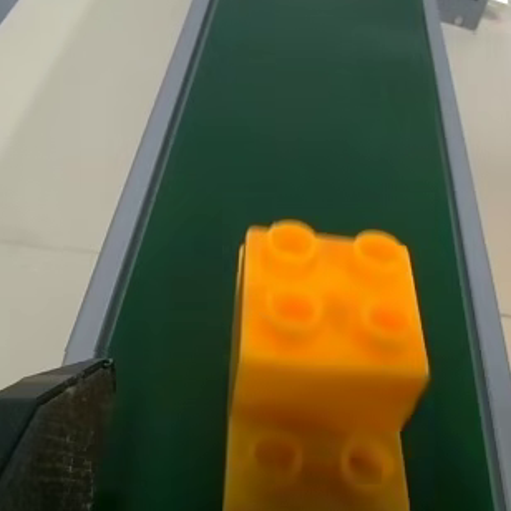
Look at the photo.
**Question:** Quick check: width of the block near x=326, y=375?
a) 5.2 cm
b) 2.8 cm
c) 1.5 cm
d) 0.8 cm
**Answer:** b

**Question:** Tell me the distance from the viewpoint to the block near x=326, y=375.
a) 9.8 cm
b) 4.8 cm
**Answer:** a

